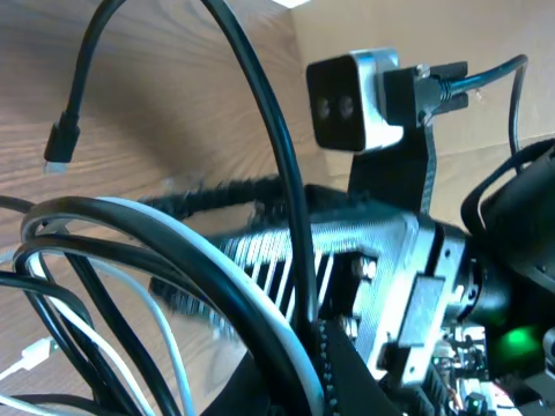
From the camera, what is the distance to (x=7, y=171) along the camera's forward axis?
31.8 centimetres

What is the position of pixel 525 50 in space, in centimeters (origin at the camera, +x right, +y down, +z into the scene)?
(48.2, -30.7, 69.3)

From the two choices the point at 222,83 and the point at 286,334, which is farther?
the point at 222,83

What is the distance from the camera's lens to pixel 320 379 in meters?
0.069

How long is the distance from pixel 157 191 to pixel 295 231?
0.390 metres

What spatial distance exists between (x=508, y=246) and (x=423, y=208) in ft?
0.169

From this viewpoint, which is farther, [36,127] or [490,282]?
[36,127]

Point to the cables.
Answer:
(162, 266)

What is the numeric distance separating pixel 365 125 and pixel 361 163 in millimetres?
39

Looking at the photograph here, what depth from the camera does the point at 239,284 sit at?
0.227 feet

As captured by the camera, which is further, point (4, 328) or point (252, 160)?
point (252, 160)

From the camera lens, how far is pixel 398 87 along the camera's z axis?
0.144 metres

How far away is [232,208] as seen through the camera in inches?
6.28

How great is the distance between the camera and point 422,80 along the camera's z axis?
0.144 m

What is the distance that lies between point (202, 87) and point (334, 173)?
47.1 cm

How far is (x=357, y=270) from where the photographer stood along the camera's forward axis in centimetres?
12.5

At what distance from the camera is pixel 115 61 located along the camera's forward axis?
0.425 m

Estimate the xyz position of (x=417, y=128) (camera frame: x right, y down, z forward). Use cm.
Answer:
(5.9, -3.3, 15.4)
